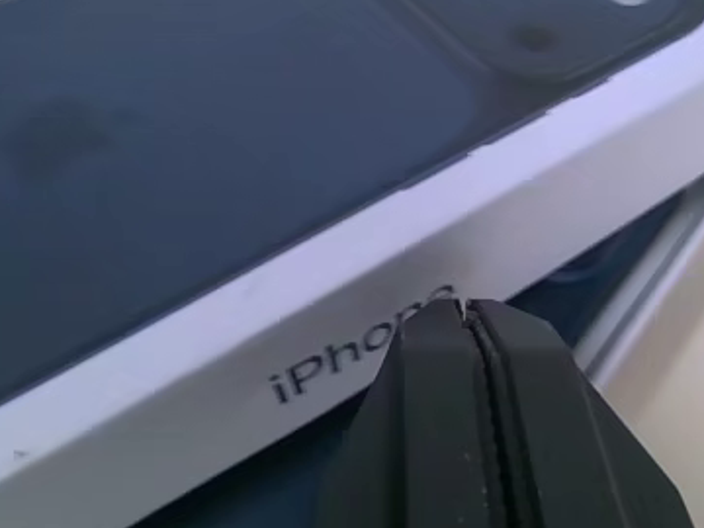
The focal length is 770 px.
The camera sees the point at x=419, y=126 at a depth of 4 in.
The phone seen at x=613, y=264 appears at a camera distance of 5 in.
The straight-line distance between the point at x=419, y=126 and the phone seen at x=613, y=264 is 2 in.
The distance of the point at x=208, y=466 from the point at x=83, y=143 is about 2 in.
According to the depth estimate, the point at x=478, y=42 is 4 in from the camera.
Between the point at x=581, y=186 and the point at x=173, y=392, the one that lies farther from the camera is the point at x=581, y=186.
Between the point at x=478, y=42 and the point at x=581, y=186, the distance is 1 in.
